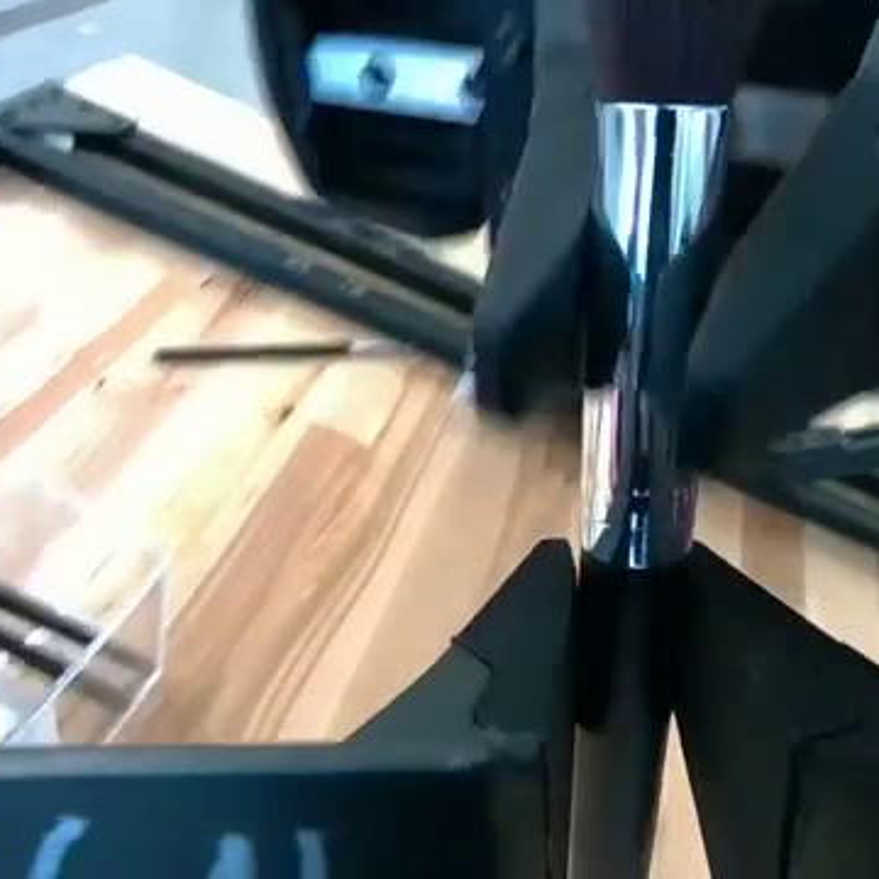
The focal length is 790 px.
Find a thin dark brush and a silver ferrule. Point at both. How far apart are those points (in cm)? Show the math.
Thin dark brush: at (667, 45), depth ≈ 6.6 cm
Silver ferrule: at (662, 142), depth ≈ 6.8 cm
Difference across the image ≈ 0.7 cm
Depth difference = 6.8 - 6.6 = 0.2 cm
Total distance = √(difference across the image² + depth difference²) = √(0.7² + 0.2²) = 0.7 cm
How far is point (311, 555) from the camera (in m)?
0.366
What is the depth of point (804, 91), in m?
0.124
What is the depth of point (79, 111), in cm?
49.6
